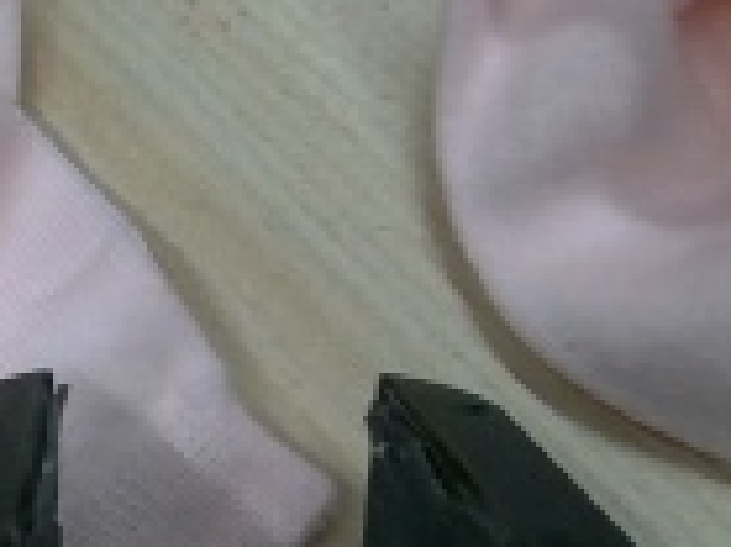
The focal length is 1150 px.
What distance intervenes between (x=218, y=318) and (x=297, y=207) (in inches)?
0.59

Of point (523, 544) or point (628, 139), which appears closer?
point (523, 544)

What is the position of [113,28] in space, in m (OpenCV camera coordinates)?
(-0.029, -0.029, 0.134)

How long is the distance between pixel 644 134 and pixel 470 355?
0.027 metres

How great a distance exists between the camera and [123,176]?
12.8 cm

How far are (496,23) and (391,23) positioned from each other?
16 mm

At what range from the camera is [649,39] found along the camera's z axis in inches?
4.57

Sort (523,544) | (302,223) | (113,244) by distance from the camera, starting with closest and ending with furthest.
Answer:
(523,544) < (113,244) < (302,223)

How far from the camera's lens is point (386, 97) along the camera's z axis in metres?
0.132

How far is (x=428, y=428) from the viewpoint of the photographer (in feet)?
0.291

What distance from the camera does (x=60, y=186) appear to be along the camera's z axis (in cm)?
10.4

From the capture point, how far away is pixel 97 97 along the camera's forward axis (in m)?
0.131

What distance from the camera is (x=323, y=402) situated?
0.120 metres

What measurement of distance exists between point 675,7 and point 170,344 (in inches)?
2.20

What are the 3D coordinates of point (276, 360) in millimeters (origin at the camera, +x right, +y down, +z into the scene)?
(-10, 9, 122)

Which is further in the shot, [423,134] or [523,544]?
[423,134]

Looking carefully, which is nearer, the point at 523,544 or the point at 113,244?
the point at 523,544

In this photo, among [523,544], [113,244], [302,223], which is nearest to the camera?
[523,544]

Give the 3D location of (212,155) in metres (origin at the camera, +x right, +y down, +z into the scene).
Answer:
(-0.017, -0.013, 0.129)

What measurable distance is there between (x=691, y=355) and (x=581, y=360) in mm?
10

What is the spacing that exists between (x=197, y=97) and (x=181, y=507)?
0.154 ft

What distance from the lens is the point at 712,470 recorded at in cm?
12.0

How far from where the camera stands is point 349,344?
0.402 ft
